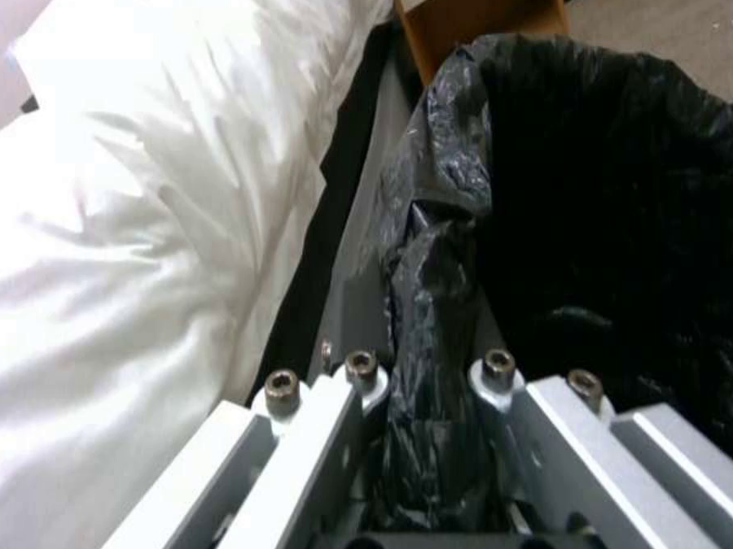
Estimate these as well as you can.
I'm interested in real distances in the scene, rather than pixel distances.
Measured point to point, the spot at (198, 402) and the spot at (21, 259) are thirteen centimetres apart.
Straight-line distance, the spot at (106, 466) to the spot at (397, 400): twenty-four centimetres.
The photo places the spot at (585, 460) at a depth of seven centimetres.
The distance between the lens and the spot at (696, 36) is eighty-seven centimetres.
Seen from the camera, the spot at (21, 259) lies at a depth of twenty-five centimetres.
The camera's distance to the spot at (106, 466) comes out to twenty-four centimetres.
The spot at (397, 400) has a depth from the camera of nine centimetres.
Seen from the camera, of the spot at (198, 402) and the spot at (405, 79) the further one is the spot at (405, 79).
